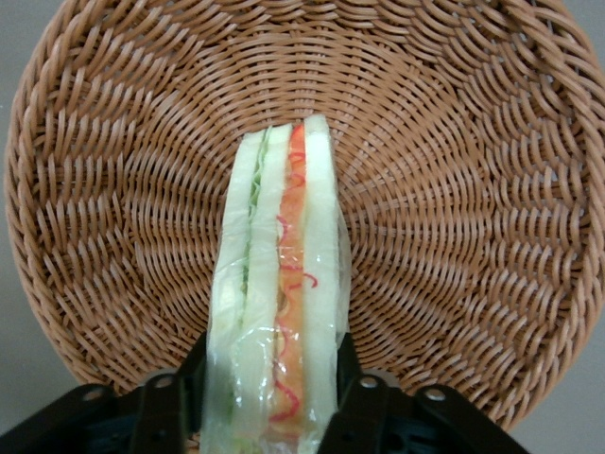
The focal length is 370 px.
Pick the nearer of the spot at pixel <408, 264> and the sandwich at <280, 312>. The sandwich at <280, 312>, it seems.
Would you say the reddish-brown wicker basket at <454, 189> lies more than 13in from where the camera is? No.
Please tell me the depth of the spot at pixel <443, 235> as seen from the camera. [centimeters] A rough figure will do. It's about 21cm away.
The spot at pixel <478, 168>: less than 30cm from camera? Yes.
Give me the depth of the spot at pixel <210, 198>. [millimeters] The spot at pixel <210, 198> sits about 218mm away.
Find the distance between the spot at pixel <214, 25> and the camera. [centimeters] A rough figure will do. Maybe 19cm.
